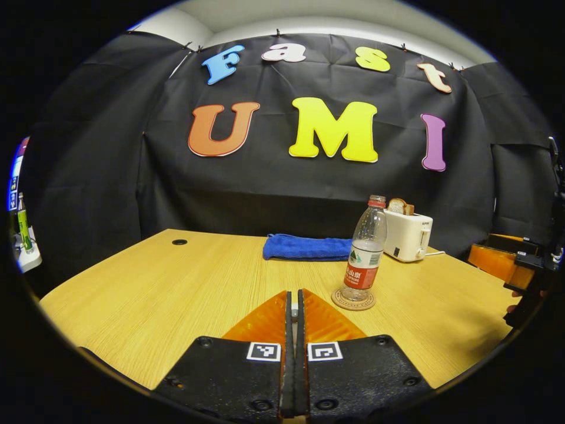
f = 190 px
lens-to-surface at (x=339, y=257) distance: 19.8 in.
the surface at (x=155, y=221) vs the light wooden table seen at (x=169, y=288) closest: The light wooden table seen at (x=169, y=288).
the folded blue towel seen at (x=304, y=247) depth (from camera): 21.2 in.
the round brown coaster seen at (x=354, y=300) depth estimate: 11.3 in.
